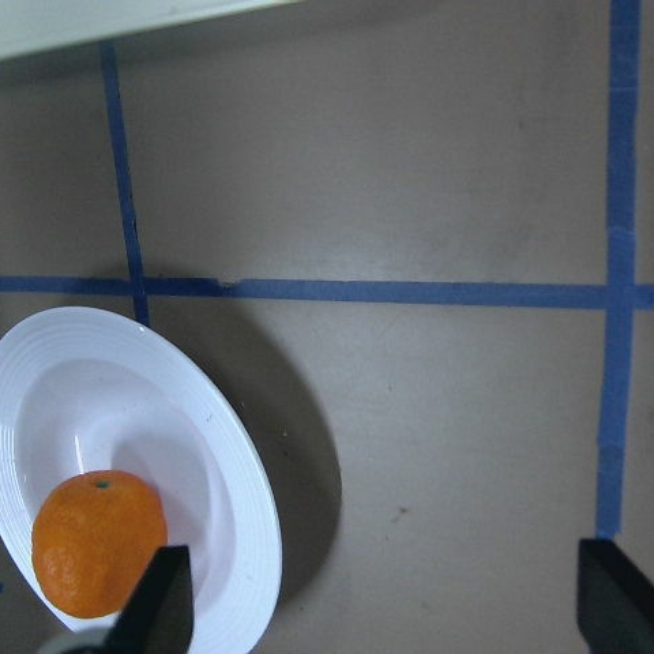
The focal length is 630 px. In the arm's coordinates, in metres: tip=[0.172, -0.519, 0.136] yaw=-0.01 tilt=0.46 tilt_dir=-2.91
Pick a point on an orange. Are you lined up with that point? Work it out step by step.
Orange: at (100, 530)
Going straight down, the gripper lands at: (493, 404)
Gap right in the picture ≈ -0.189 m
Gap up in the picture ≈ -0.078 m
Picture right, in the arm's axes = (cos(yaw), sin(yaw)) = (cos(-0.01), sin(-0.01)) = (1.000, -0.010)
Picture up, in the arm's axes = (-sin(yaw), cos(yaw)) = (0.010, 1.000)
Move = gap right × picture right + gap up × picture up = -0.189 × (1.000, -0.010) + (-0.078) × (0.010, 1.000) = (-0.190, -0.076) m
Goal = tip + move = (0.172, -0.519) + (-0.190, -0.076) = (-0.018, -0.595) m
Distance to move = √((-0.190)² + (-0.076)²) = 0.205 m
Lined up (within 0.02 m)? 0.205 ≥ 0.02, so no
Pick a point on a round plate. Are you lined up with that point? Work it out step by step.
Round plate: at (83, 391)
Going straight down, the gripper lands at: (493, 404)
Gap right in the picture ≈ -0.233 m
Gap up in the picture ≈ -0.019 m (as if seen from straight overhead; perspective puts the point's pixel above the landing spot)
Picture right, in the arm's axes = (cos(yaw), sin(yaw)) = (cos(-0.01), sin(-0.01)) = (1.000, -0.010)
Picture up, in the arm's axes = (-sin(yaw), cos(yaw)) = (0.010, 1.000)
Move = gap right × picture right + gap up × picture up = -0.233 × (1.000, -0.010) + (-0.019) × (0.010, 1.000) = (-0.233, -0.017) m
Goal = tip + move = (0.172, -0.519) + (-0.233, -0.017) = (-0.061, -0.536) m
Distance to move = √((-0.233)² + (-0.017)²) = 0.234 m
Lined up (within 0.02 m)? 0.234 ≥ 0.02, so no
